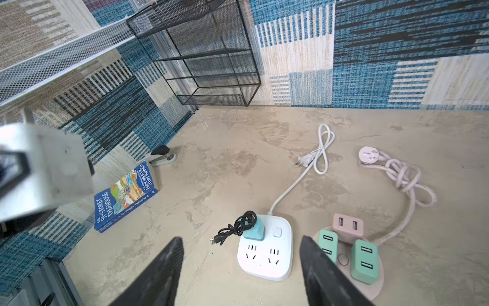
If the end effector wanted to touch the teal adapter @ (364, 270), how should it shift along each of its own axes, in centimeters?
Right: 15.7 cm; down: 13.6 cm; forward: 6.7 cm.
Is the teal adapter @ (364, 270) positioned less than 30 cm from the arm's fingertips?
Yep.
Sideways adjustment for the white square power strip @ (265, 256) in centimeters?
Right: 4.5 cm.
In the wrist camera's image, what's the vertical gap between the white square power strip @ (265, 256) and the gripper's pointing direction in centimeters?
Down: 20.7 cm.
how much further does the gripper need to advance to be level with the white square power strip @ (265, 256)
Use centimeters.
13.2 cm.
